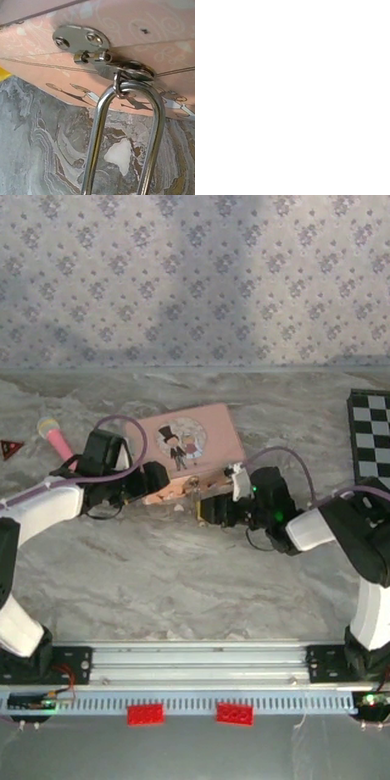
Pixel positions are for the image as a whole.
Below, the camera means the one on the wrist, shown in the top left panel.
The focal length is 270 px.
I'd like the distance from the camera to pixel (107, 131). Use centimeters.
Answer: Looks like 16.7 centimeters.
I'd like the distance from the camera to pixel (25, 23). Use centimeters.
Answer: Looks like 9.2 centimeters.
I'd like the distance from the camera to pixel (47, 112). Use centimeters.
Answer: Looks like 22.8 centimeters.
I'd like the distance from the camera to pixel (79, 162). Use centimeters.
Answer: Looks like 17.3 centimeters.
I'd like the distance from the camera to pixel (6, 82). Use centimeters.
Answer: Looks like 32.0 centimeters.
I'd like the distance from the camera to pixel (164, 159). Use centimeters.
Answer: Looks like 13.1 centimeters.
